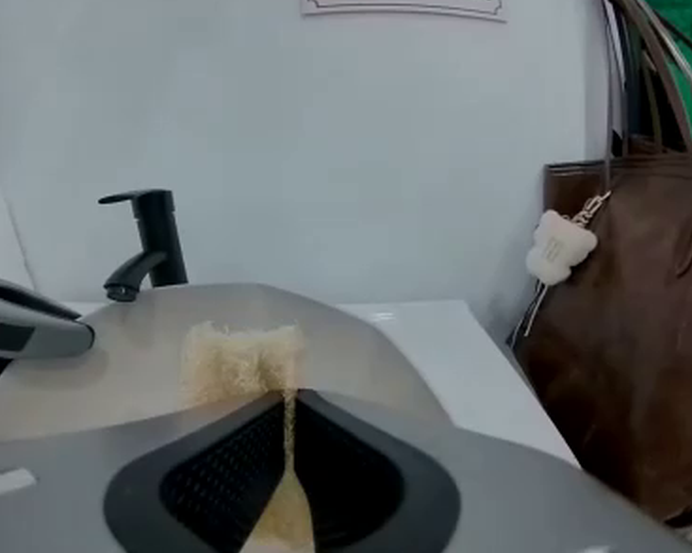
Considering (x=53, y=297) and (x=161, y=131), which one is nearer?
(x=161, y=131)

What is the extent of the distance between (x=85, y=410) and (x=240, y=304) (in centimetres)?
16.7

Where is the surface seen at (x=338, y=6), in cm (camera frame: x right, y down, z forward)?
(0.5, -31.1, 25.3)

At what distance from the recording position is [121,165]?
11.76 inches

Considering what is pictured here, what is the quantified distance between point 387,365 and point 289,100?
0.981 feet

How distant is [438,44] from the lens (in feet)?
0.906

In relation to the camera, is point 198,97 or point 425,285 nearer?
point 198,97

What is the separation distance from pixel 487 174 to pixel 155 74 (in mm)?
443

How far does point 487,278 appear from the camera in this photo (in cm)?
38.9

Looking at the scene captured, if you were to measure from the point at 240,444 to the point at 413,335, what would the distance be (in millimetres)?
270

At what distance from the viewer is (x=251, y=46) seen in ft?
0.867

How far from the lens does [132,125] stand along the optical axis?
0.281 m

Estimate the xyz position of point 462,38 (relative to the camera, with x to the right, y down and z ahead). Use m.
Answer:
(0.152, -0.277, 0.274)

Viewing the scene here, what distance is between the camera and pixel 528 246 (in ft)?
1.228

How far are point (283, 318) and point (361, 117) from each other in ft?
0.790

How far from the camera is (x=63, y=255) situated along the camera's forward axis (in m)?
0.333

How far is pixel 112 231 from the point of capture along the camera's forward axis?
33.1cm

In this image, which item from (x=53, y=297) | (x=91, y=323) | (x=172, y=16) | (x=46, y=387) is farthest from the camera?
(x=53, y=297)

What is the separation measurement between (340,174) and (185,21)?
284 mm

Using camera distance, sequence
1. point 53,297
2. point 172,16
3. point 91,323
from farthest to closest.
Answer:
point 53,297 > point 172,16 > point 91,323

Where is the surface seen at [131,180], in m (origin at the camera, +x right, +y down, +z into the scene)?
(-0.291, -0.131, 0.308)

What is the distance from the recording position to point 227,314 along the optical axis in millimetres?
257
